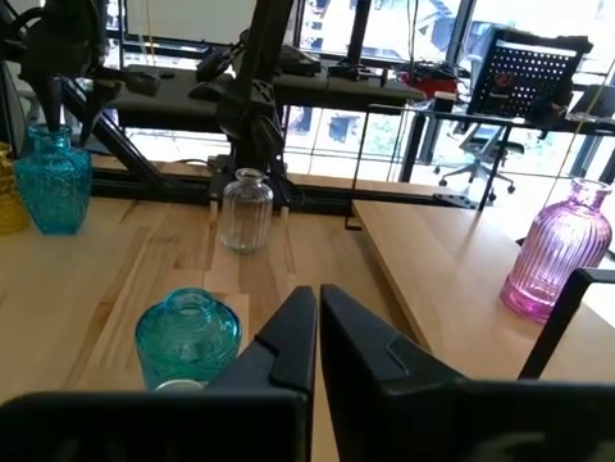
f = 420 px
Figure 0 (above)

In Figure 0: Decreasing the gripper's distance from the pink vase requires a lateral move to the right.
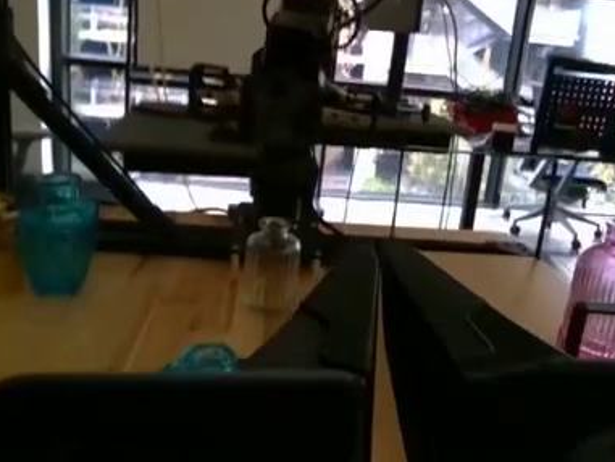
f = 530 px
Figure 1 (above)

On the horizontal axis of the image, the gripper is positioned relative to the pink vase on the left.
